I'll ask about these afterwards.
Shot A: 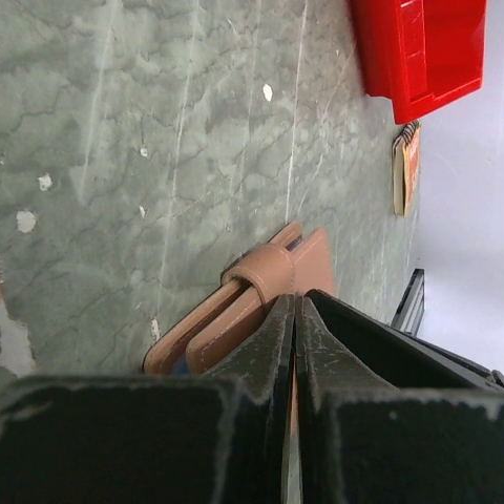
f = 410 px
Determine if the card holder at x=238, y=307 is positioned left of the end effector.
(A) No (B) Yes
B

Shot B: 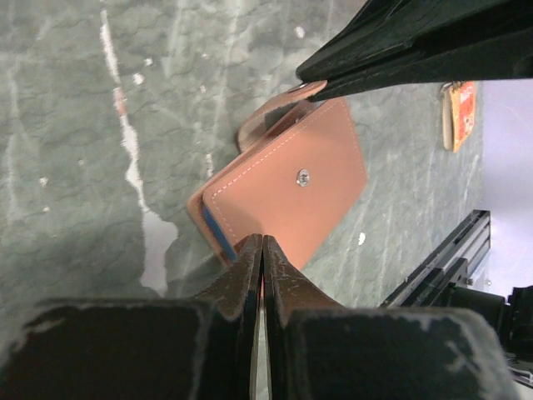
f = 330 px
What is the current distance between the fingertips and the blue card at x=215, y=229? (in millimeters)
25mm

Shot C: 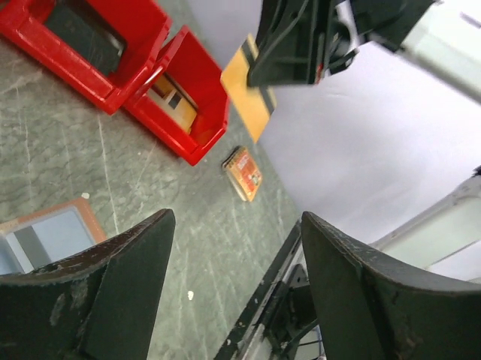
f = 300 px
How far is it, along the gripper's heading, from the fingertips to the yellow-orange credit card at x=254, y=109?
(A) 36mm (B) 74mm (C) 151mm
C

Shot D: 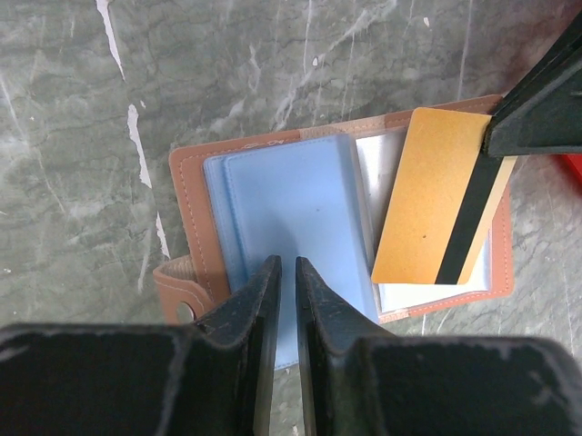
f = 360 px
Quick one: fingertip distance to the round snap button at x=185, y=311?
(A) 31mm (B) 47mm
B

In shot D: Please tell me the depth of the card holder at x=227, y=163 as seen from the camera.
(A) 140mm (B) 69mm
A

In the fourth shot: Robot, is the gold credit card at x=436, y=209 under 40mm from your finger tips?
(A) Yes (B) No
B

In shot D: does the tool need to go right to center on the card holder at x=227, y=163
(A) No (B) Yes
A

